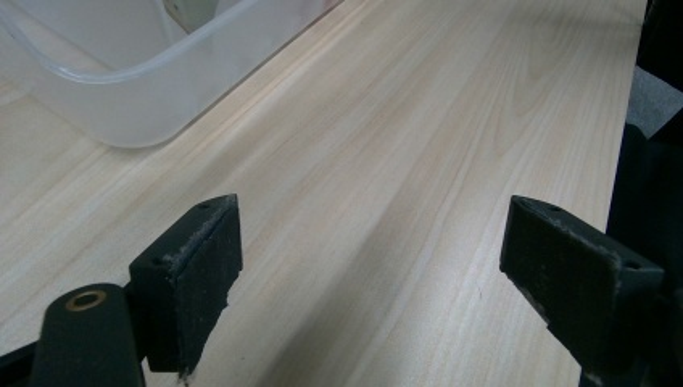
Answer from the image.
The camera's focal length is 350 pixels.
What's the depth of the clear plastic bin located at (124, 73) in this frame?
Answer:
0.105 metres
